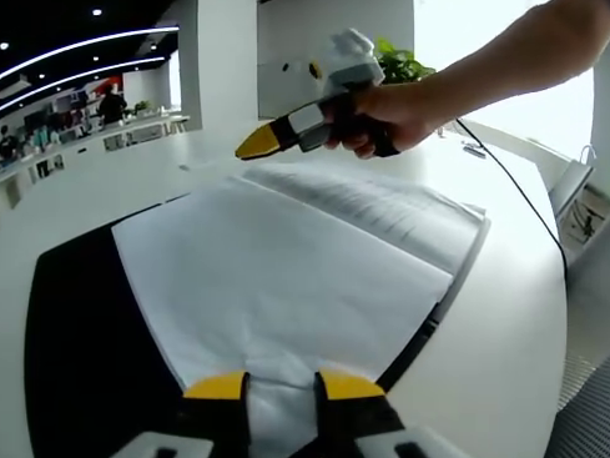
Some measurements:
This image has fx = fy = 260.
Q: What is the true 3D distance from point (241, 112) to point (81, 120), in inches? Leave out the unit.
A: 122.0
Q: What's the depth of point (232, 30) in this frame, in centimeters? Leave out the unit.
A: 220.9
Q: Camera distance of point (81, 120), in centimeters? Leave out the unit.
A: 299.3
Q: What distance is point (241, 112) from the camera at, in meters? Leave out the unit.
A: 2.773
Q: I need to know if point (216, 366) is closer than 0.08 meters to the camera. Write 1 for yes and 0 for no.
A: 0
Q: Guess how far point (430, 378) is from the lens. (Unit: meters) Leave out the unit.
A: 0.116
